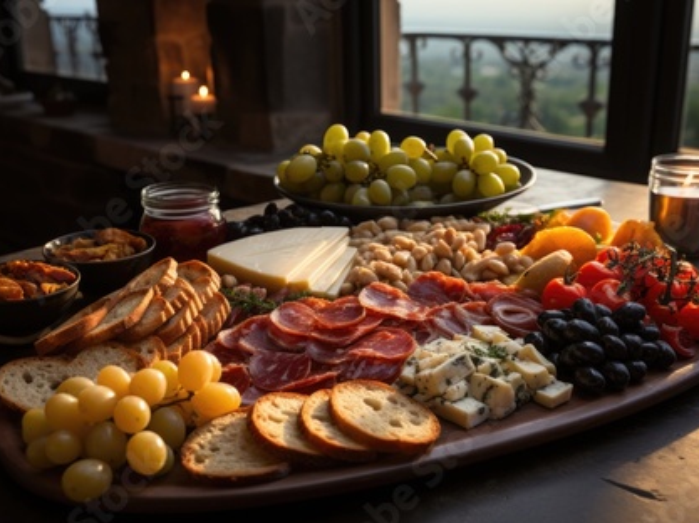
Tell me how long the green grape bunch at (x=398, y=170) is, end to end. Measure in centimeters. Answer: 24.8 cm
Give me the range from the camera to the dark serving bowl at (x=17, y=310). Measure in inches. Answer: 37.2 in
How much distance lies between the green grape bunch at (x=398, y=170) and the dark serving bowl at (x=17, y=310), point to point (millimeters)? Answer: 445 mm
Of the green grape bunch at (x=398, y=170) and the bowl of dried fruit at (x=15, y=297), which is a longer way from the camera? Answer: The green grape bunch
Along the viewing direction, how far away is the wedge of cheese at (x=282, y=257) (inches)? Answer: 42.7 in
